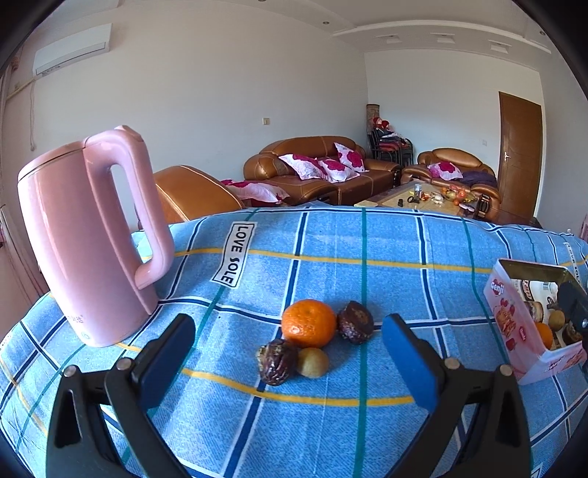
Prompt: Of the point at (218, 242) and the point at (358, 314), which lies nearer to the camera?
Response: point at (358, 314)

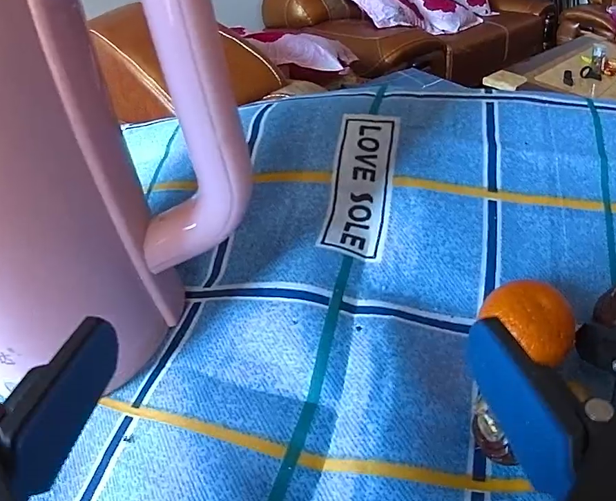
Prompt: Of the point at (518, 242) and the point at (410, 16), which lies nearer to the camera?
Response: point at (518, 242)

